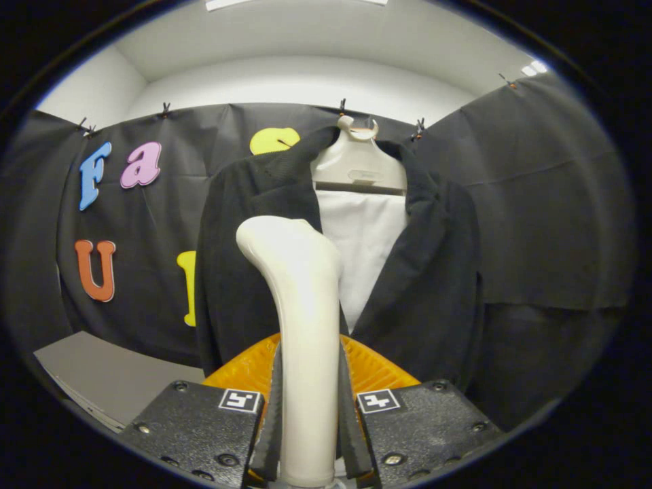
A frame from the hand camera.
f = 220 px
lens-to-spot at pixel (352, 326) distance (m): 0.218
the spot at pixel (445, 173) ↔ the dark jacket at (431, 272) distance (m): 0.602
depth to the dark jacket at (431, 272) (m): 0.235
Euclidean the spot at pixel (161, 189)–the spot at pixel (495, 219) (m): 1.097
